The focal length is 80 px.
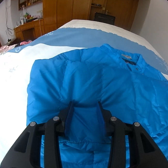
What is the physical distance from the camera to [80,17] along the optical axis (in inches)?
51.18

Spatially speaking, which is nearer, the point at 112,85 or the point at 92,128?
the point at 92,128

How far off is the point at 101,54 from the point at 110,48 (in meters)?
0.05

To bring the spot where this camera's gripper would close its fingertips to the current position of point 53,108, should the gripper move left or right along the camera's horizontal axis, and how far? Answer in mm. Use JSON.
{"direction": "left", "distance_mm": 47}

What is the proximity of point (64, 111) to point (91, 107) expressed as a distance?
0.144 ft

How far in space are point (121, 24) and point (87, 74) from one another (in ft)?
8.71

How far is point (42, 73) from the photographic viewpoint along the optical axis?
0.429 ft

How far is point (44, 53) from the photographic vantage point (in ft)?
0.74

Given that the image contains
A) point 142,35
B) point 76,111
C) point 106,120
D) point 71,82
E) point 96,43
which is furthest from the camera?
point 142,35

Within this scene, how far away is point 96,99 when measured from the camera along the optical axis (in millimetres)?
123

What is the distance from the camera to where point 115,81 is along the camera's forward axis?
14.2 cm

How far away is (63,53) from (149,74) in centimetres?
29.4

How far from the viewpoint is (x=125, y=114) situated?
113 millimetres

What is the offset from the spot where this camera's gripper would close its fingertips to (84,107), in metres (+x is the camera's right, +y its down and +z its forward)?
(-0.002, 0.000, -0.014)

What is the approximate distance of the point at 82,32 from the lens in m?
0.38

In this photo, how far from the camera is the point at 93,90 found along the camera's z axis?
0.13m

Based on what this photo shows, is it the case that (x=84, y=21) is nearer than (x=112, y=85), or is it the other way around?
(x=112, y=85)

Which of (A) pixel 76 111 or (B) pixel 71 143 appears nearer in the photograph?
(B) pixel 71 143

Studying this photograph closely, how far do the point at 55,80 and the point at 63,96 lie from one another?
0.106 feet

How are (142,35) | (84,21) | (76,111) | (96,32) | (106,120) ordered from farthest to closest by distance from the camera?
(142,35), (84,21), (96,32), (76,111), (106,120)

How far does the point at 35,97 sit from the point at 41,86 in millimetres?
22

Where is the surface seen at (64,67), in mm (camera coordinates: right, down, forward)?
(-37, -33, 146)

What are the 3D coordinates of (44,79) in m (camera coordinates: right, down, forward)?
(-0.070, -0.008, 0.126)

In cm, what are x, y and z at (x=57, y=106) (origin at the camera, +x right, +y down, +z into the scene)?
(-3.9, 3.3, 11.2)

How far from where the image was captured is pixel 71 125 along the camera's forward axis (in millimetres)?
95

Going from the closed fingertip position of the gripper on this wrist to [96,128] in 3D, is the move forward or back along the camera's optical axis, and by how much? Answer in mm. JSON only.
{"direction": "back", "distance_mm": 36}

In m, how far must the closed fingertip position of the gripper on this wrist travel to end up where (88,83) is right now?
0.04
